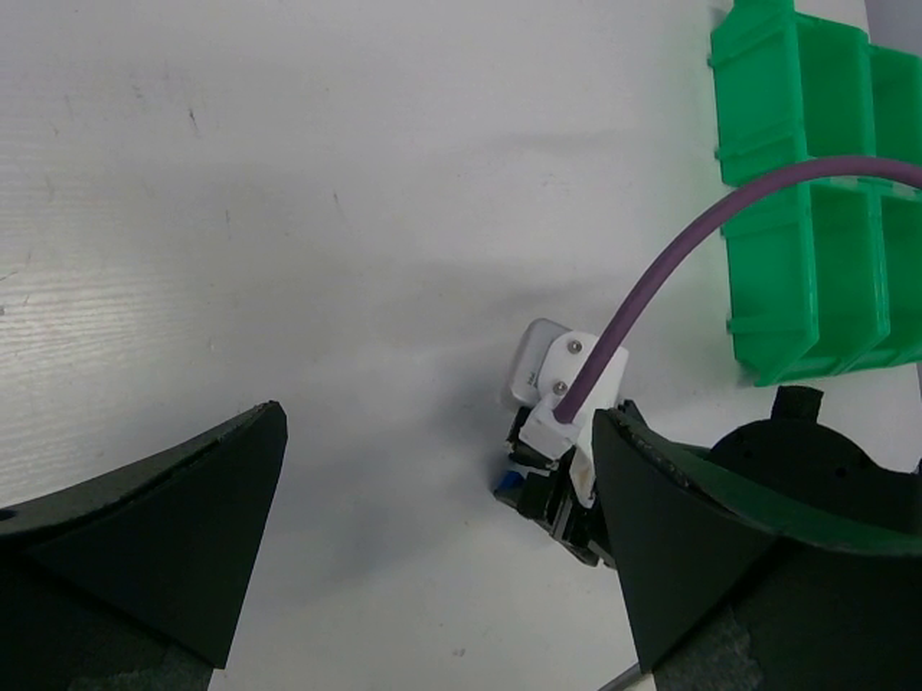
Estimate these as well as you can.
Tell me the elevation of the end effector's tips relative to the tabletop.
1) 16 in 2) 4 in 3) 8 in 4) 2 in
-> 3
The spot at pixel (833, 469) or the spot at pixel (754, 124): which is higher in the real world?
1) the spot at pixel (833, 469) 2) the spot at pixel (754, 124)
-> 1
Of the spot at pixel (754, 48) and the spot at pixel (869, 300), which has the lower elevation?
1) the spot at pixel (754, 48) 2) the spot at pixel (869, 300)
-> 1
